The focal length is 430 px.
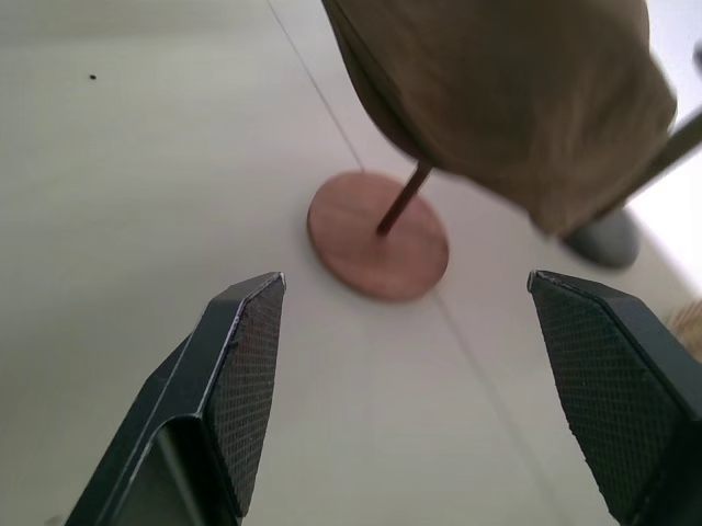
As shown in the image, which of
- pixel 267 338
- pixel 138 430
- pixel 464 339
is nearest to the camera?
pixel 138 430

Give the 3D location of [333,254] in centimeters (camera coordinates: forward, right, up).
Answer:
(37.3, -1.0, 0.7)

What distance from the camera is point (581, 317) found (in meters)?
0.080

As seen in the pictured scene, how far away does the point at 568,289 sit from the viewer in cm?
8.6

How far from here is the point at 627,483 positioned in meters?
0.067

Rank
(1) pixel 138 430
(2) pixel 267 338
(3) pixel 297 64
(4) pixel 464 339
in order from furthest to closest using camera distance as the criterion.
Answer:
(3) pixel 297 64, (4) pixel 464 339, (2) pixel 267 338, (1) pixel 138 430

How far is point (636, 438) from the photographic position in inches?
2.56

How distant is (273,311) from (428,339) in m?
0.297

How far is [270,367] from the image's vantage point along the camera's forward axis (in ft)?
0.291

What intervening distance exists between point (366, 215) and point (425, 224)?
0.060m

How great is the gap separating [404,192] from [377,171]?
0.388 ft

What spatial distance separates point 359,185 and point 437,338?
162 mm

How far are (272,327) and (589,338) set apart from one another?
61mm

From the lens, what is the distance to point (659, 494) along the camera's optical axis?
0.205 feet

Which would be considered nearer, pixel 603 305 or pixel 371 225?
pixel 603 305

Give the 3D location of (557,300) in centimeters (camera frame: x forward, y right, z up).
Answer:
(9.1, 4.5, -0.8)

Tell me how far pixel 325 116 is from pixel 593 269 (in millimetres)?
354

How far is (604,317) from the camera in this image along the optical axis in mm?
73

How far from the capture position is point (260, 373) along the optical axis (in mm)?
81

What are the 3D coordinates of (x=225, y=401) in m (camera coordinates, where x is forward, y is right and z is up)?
(0.064, -0.018, -0.021)

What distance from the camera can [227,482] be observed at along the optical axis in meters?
0.064

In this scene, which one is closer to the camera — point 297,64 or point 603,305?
point 603,305

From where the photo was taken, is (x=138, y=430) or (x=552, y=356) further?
(x=552, y=356)
